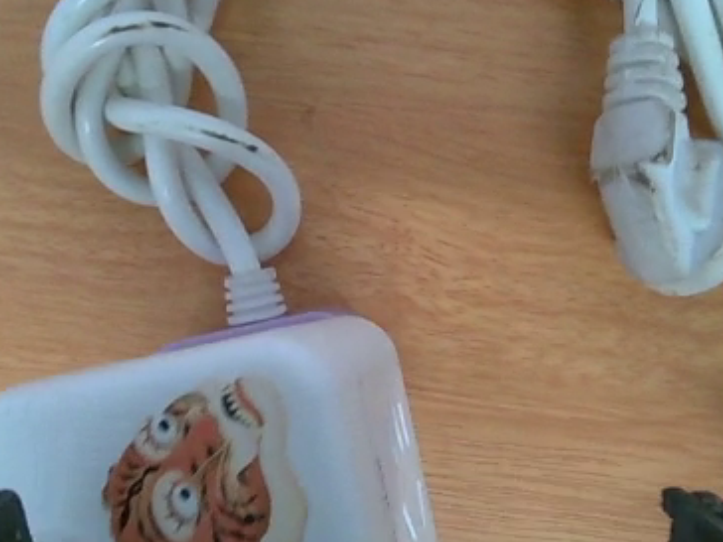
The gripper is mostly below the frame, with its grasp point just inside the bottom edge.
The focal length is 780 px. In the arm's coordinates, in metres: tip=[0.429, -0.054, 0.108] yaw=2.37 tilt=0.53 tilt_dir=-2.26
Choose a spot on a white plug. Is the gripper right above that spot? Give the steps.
White plug: pixel (682, 195)
Going straight down, the gripper lands at: (341, 520)
Gap right in the image ~ 0.068 m
Gap up in the image ~ 0.052 m
Image right, in the arm's axes = (cos(yaw), sin(yaw)) = (cos(2.37), sin(2.37)) = (-0.717, 0.697)
Image up, in the arm's axes = (-sin(yaw), cos(yaw)) = (-0.697, -0.717)
Move = gap right * image right + gap up * image up = 0.068 * (-0.717, 0.697) + 0.052 * (-0.697, -0.717) = (-0.085, 0.010) m
New position = tip + move = (0.429, -0.054) + (-0.085, 0.010) = (0.344, -0.044) m
Distance to move = sqrt((-0.085)**2 + 0.010**2) = 0.086 m
Lined up (within 0.02 m)? 0.086 >= 0.02, so no
